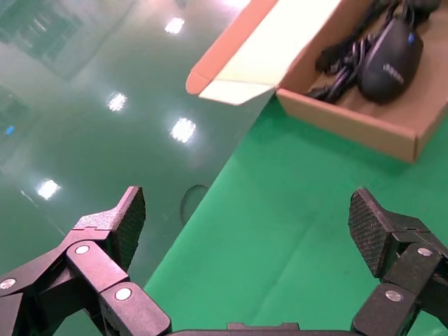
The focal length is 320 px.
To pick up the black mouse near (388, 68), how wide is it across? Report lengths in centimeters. about 6.1 cm
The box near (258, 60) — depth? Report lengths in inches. about 20.0 in
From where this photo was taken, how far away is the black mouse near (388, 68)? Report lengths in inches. about 14.9 in
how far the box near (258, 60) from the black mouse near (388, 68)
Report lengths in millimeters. about 202 mm
